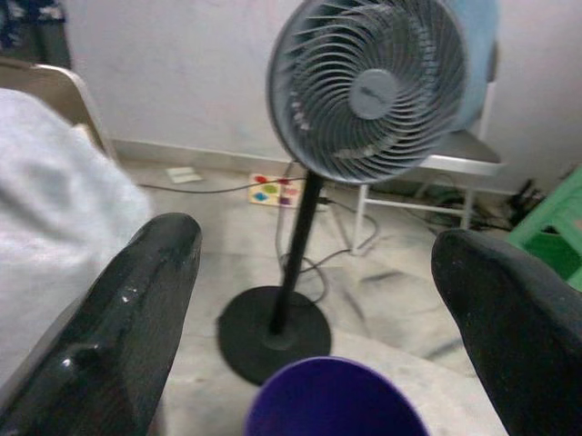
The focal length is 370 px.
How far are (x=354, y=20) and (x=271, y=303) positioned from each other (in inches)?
28.84

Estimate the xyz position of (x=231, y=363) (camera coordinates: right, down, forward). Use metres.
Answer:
(-0.144, 0.335, 0.848)

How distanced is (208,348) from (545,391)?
89.3 centimetres

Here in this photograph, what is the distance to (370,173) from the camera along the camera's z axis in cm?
52.0

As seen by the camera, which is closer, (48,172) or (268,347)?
(48,172)

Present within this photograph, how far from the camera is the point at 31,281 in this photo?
14.5 centimetres

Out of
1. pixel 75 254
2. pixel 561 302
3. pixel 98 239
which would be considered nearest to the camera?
pixel 561 302

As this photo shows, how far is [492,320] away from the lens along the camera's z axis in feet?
0.249

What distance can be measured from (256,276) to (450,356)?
1.882ft

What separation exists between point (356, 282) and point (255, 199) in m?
0.476

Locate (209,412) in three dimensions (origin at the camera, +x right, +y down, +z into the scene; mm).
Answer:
(-179, 414, 781)

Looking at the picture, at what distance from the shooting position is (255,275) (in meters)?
1.073

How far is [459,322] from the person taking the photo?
0.089 meters

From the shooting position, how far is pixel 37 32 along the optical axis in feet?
3.255

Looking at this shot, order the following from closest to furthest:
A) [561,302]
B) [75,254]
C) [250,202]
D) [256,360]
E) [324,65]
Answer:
[561,302] < [75,254] < [324,65] < [256,360] < [250,202]

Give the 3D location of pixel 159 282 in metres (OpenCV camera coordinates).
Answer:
(-0.025, 0.012, 0.070)

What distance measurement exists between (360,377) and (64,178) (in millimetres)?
536

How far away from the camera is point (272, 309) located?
972 millimetres

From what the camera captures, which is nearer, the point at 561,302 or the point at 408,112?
the point at 561,302

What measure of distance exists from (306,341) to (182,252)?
2.908ft

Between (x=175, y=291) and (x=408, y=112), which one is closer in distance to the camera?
(x=175, y=291)

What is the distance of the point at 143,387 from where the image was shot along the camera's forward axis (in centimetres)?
6.8

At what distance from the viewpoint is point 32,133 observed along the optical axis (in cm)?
18.5
